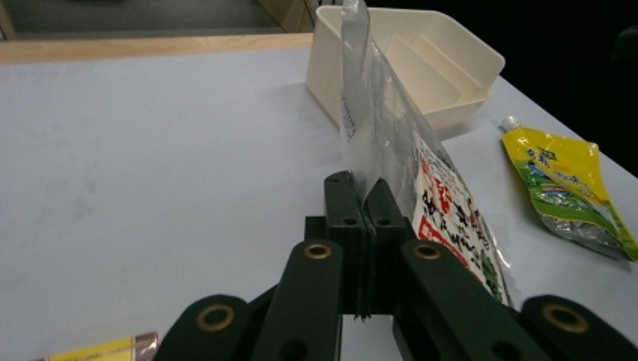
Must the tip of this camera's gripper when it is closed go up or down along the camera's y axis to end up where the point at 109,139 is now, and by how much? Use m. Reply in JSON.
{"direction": "up", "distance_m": 0.043}

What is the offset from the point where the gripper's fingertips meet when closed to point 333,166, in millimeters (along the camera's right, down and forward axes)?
(5, -22, 216)

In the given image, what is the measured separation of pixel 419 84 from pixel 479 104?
8.1 centimetres

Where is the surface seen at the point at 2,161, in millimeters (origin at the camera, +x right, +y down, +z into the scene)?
(-230, -14, 236)

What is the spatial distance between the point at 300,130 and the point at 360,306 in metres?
0.285

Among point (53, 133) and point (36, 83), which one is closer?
point (53, 133)

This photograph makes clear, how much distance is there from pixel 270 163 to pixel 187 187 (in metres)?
0.078

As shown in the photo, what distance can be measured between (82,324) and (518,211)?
40.6 centimetres

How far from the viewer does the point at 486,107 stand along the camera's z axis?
512mm

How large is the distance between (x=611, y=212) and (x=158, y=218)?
1.655 ft

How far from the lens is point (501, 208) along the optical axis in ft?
1.182

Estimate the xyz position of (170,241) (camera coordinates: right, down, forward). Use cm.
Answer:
(-10.6, 4.4, 23.3)

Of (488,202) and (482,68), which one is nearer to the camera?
(488,202)

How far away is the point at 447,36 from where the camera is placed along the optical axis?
0.455 metres

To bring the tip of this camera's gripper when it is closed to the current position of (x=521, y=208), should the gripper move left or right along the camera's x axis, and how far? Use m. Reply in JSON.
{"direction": "right", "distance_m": 0.221}

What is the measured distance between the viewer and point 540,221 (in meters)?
0.365

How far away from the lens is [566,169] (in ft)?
1.454

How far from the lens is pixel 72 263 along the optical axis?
0.206 m

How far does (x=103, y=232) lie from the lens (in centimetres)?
22.4

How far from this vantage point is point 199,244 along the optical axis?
23.8cm

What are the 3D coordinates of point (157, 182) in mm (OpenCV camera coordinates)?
(-130, 2, 262)

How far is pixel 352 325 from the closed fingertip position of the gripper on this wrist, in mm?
151

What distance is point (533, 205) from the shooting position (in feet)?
1.144

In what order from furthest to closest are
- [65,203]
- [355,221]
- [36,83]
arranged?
[36,83] → [65,203] → [355,221]

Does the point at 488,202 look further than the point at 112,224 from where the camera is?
Yes

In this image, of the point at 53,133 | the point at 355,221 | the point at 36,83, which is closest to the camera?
the point at 355,221

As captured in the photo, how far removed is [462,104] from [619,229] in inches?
9.43
